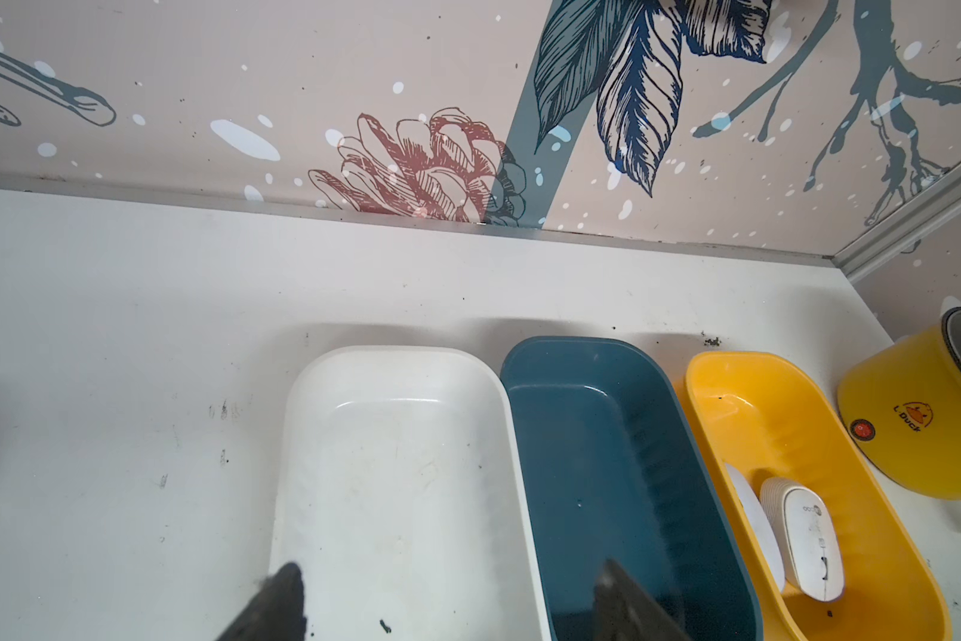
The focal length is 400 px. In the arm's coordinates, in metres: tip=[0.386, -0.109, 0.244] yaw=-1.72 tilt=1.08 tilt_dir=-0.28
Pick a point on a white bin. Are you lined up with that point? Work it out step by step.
White bin: at (404, 447)
Going straight down, the gripper lands at: (370, 620)
Gap right in the image ≈ 0.015 m
Gap up in the image ≈ 0.117 m
Image right, in the arm's axes = (cos(yaw), sin(yaw)) = (cos(-1.72), sin(-1.72)) = (-0.149, -0.989)
Image up, in the arm's axes = (-sin(yaw), cos(yaw)) = (0.989, -0.149)
Move = gap right · image right + gap up · image up = 0.015 · (-0.149, -0.989) + 0.117 · (0.989, -0.149) = (0.113, -0.032) m
New position = tip + move = (0.386, -0.109) + (0.113, -0.032) = (0.499, -0.141) m
Length of the move = √(0.113² + (-0.032)²) = 0.117 m
Lined up (within 0.02 m)? 0.117 ≥ 0.02, so no
